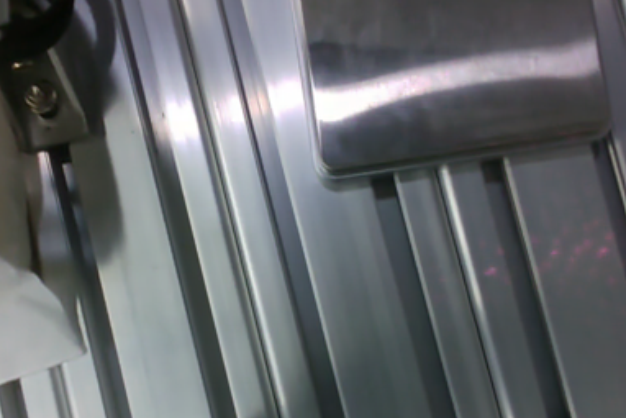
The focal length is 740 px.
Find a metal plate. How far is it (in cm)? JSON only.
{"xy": [458, 76], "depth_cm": 25.6}
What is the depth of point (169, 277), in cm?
28.1
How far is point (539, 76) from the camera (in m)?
0.25
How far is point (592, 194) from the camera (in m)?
0.27
